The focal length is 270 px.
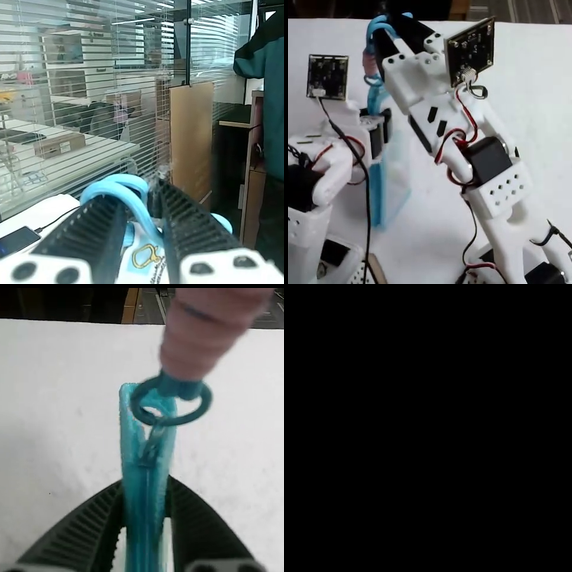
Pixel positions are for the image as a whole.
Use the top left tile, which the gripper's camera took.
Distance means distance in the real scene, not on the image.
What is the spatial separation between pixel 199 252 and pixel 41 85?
0.772 m

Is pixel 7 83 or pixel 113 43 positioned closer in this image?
pixel 7 83

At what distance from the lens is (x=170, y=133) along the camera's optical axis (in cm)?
121.6

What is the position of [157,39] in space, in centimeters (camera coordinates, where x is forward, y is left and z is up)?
(113.6, -6.5, 43.7)

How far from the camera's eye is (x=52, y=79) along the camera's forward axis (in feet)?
2.598

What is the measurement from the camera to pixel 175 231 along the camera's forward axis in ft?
0.307

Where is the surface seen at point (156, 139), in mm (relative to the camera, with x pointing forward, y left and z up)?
(1230, -67, 10)

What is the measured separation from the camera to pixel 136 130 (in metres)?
1.118

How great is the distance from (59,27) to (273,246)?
1053 mm

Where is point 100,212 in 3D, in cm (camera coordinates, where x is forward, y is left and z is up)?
(10.6, 1.6, -2.8)

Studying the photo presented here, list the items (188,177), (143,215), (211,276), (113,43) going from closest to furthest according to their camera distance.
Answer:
(211,276) < (143,215) < (113,43) < (188,177)

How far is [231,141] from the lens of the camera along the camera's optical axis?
1624 mm

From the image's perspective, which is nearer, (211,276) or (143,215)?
(211,276)

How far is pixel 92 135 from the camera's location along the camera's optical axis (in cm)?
94.1

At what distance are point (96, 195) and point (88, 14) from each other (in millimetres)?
852

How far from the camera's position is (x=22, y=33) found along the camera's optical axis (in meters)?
0.705

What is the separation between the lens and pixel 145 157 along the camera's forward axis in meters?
1.177

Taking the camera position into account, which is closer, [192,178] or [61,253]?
[61,253]

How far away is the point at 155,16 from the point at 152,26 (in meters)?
0.058

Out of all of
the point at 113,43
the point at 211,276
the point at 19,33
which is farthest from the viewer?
the point at 113,43

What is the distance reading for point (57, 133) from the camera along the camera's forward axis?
834mm

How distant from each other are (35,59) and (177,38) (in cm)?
73.5

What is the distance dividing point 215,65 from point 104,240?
1606mm
